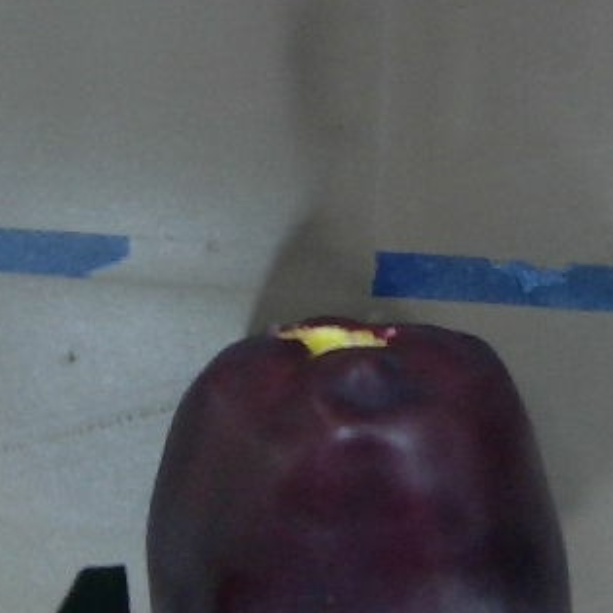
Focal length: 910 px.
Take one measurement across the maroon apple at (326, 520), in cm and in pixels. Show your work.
True size ~ 7.5 cm
Opposite edges: (150, 520), (555, 520)
Size in pixels = 555 - 150 = 405 px
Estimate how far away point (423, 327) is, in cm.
18.6
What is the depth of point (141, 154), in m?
0.18
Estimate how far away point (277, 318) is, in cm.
18.9
